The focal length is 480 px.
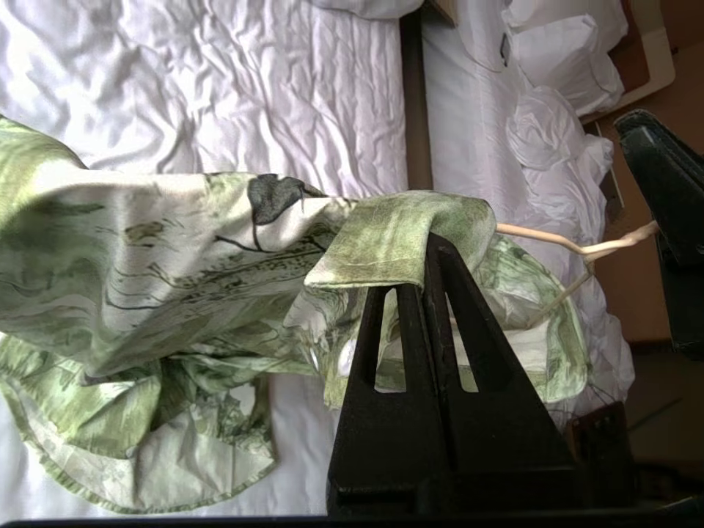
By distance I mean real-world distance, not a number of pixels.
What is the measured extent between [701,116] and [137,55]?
2813 millimetres

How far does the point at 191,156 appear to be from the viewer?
0.718 meters

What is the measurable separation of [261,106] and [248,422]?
1.730ft

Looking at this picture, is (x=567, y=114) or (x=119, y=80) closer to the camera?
(x=119, y=80)

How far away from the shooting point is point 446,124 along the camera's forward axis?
1811 mm

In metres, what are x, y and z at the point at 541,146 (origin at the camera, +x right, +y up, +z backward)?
(0.740, 0.458, -1.806)

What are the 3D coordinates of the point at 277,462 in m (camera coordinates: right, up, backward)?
(-0.111, -0.300, -0.714)

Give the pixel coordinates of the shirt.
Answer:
(408,234)

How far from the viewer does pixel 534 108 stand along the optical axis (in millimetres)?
1841

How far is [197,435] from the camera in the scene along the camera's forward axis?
0.623 m

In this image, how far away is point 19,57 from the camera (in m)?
0.570

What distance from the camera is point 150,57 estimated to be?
2.306 ft

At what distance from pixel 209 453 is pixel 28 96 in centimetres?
49.0

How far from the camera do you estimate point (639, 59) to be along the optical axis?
8.305 ft

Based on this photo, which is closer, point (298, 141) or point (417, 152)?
point (298, 141)

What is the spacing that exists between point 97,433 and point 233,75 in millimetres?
585

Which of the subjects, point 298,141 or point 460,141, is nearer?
point 298,141

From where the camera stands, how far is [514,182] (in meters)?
1.750
